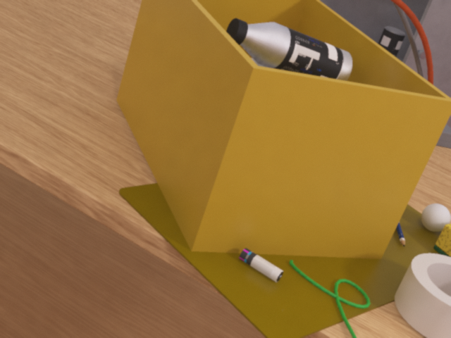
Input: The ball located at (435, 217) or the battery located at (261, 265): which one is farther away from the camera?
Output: That's the ball.
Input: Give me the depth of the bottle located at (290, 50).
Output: 88.3 centimeters, roughly.
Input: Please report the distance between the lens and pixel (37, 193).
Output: Roughly 217.2 centimeters from the viewpoint.
